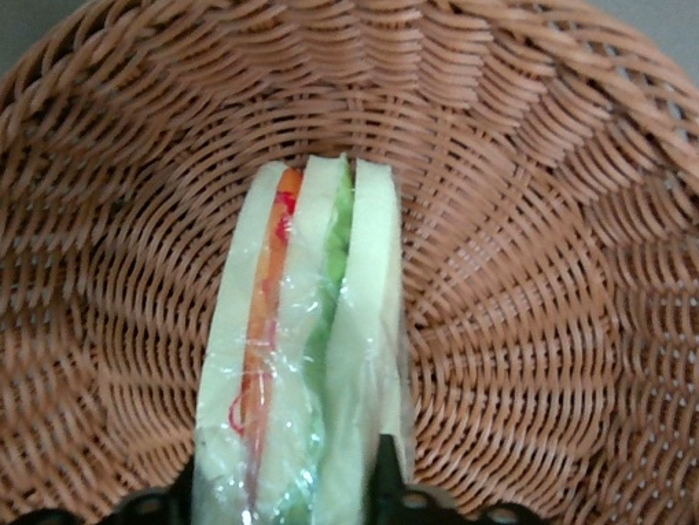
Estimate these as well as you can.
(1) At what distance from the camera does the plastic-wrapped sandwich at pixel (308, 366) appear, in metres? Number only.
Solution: 0.138
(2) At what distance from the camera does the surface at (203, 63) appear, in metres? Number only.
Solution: 0.172
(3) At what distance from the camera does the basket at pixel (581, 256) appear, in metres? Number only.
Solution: 0.192
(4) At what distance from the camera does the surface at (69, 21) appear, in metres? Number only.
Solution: 0.152
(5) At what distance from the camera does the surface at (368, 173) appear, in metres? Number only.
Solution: 0.166
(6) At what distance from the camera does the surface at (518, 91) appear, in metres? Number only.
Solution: 0.161
